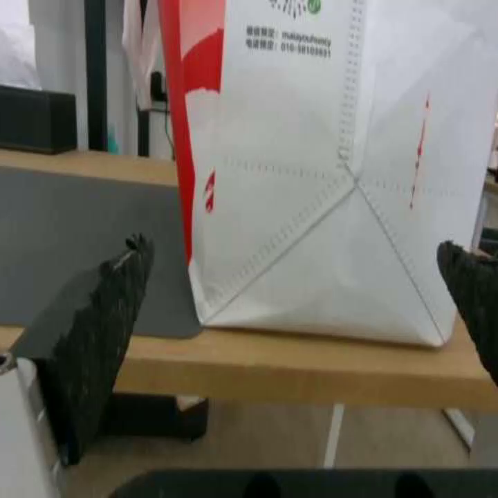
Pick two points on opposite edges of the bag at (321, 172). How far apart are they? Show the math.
Actual size ≈ 22.5 cm
Edges: (178, 172), (485, 172)
Size in pixels = 485 − 178 = 307 px
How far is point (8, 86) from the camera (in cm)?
69.1
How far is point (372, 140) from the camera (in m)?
0.227
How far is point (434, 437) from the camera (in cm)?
138.8
